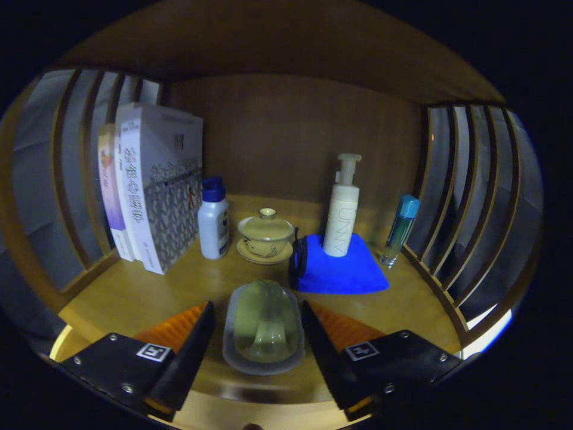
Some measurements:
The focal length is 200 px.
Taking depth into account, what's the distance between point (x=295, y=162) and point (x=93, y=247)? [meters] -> Best guess: 0.366 m.
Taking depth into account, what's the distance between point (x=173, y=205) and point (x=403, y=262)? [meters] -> Best guess: 0.411 m.
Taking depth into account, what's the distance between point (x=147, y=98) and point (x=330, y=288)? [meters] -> Best guess: 0.466 m.
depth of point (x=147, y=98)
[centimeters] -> I'd say 22.1 cm.
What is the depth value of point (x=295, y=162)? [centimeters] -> Somewhere near 33.7 cm.
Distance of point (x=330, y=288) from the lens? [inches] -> 9.2 in from the camera.
